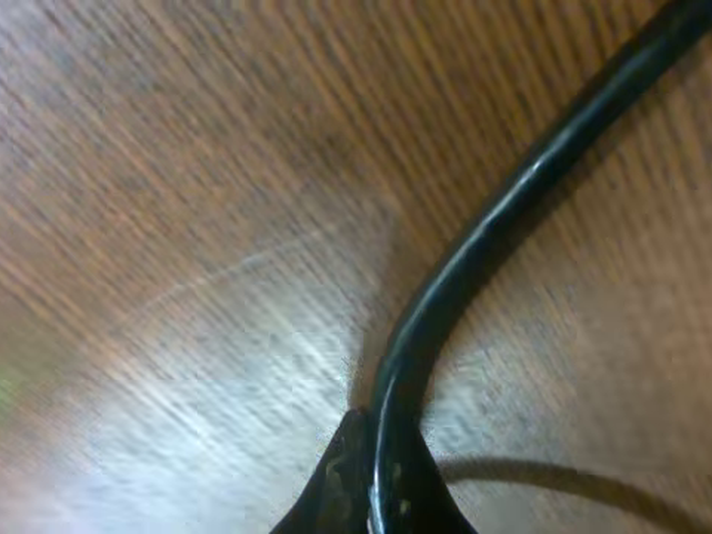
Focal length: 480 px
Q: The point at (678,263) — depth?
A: Close to 7.0 centimetres.
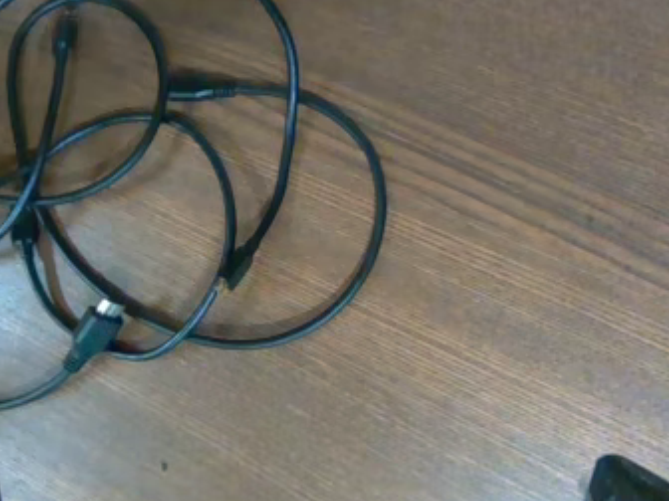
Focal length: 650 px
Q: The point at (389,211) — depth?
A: Close to 34.5 centimetres.
